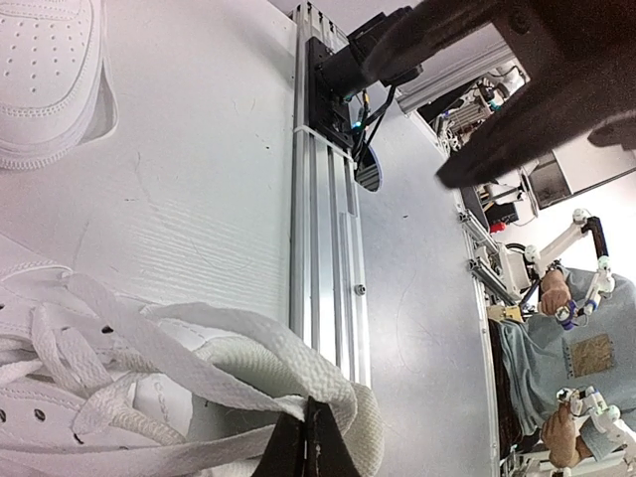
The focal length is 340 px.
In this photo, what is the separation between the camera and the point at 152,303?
19.2cm

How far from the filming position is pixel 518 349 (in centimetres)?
84.0

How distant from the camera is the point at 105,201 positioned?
18.8cm

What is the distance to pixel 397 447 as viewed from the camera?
303mm

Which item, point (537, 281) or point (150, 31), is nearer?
point (150, 31)

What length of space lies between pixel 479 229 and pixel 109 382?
32.69 inches

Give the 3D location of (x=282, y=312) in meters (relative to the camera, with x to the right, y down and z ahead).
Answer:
(-0.022, 0.066, 0.271)

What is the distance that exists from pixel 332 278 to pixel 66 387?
0.263 m

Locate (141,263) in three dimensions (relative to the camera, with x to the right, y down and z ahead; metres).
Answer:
(-0.106, 0.020, 0.195)

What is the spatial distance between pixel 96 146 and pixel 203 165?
0.288ft

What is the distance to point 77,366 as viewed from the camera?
70mm

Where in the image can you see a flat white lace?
[219, 382]

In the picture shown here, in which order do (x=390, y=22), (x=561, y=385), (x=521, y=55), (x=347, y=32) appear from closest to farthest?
1. (x=521, y=55)
2. (x=390, y=22)
3. (x=347, y=32)
4. (x=561, y=385)

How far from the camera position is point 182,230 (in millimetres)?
226

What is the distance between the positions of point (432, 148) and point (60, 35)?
2.564ft

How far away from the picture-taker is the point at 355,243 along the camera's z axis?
1.161 ft

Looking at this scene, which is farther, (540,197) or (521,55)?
(540,197)

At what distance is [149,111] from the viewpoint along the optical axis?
0.763 feet
